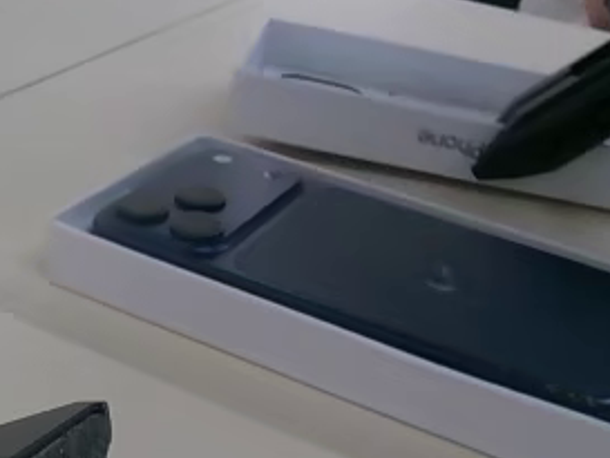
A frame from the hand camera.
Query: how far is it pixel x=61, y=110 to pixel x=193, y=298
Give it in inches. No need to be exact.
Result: Between pixel x=61, y=110 and pixel x=193, y=298, the distance is 7 in.
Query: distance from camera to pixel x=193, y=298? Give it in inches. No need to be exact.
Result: The range from the camera to pixel x=193, y=298 is 9 in.
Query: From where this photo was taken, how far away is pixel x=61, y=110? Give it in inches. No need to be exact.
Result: The depth at pixel x=61, y=110 is 15 in.
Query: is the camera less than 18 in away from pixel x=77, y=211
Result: Yep.
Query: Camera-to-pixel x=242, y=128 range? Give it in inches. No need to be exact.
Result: The camera sees pixel x=242, y=128 at a depth of 15 in.
